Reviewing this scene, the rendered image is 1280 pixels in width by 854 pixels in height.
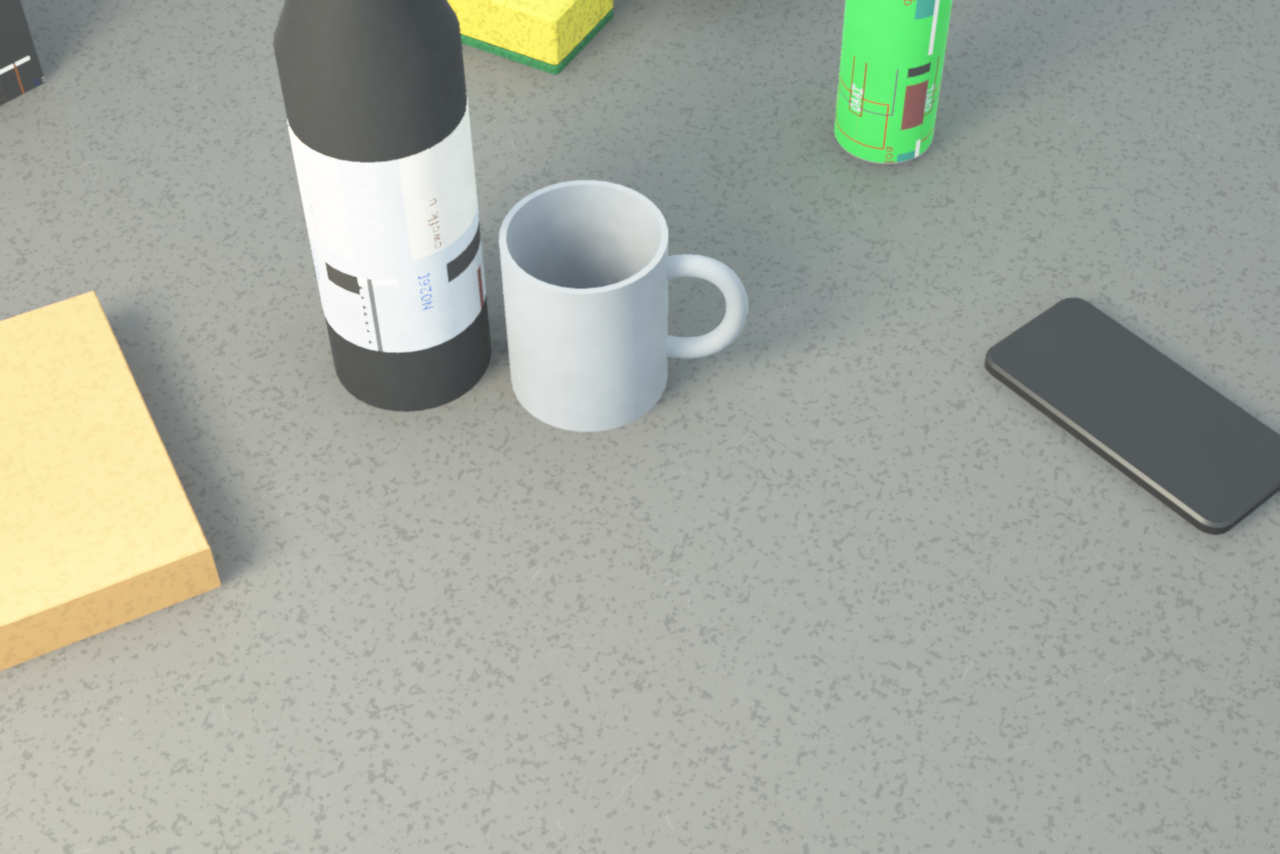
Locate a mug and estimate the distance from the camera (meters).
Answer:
(600, 331), 0.796 meters

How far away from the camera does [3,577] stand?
0.75m

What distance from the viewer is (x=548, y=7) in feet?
3.29

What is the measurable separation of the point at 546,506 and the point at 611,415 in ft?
0.18

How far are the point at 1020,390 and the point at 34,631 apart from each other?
17.77 inches

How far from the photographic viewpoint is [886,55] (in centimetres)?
91.4

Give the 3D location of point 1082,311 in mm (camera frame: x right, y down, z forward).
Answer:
(215, -56, 883)

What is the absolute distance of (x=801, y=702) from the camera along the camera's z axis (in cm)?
74.3

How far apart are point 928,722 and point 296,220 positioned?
16.79 inches

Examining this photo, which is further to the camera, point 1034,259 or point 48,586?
point 1034,259

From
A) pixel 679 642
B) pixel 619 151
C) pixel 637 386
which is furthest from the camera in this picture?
pixel 619 151

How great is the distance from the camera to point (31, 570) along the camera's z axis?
0.76 metres

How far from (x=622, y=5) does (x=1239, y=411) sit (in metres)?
0.44

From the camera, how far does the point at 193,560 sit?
2.510 ft

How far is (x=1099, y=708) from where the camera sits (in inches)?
29.13

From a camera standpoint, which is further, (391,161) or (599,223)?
(599,223)

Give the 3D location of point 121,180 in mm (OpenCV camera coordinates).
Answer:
(-276, -131, 967)

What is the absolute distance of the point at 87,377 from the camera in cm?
83.0
